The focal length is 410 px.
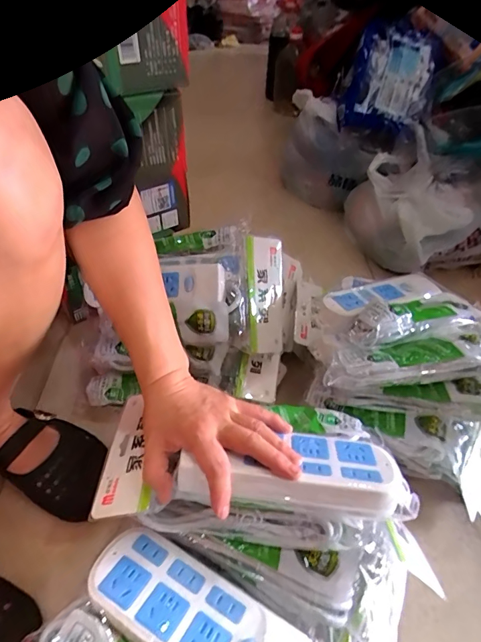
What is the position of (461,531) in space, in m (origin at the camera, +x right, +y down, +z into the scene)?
(0.272, 0.259, 0.502)

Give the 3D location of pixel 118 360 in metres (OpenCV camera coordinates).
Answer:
(-0.172, 0.056, 0.578)

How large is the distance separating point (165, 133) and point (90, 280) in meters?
0.32

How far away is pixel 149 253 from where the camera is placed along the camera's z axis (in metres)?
0.41

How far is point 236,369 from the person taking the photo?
1.863ft

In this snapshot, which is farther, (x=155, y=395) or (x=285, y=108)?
(x=285, y=108)

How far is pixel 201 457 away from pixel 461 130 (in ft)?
2.68

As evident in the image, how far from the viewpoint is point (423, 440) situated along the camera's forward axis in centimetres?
45.9

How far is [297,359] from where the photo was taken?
0.69m

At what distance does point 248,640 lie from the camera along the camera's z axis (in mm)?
329

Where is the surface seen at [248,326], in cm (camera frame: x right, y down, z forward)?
(1.1, 0.7, 53.7)

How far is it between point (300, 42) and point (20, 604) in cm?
160.2

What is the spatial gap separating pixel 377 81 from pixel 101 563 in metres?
0.94

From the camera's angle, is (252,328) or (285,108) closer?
(252,328)

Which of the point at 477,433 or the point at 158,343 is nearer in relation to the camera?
the point at 158,343

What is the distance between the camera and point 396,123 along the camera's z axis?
2.673 feet

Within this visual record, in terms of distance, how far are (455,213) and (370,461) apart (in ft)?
1.93

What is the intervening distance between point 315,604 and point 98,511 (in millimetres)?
206

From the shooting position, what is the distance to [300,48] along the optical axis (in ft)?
4.46

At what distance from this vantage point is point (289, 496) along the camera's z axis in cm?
34.2

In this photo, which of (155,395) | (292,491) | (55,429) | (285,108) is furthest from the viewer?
(285,108)

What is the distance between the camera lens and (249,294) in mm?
541

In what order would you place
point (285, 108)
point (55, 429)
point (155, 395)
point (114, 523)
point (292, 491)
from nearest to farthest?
point (292, 491), point (155, 395), point (114, 523), point (55, 429), point (285, 108)
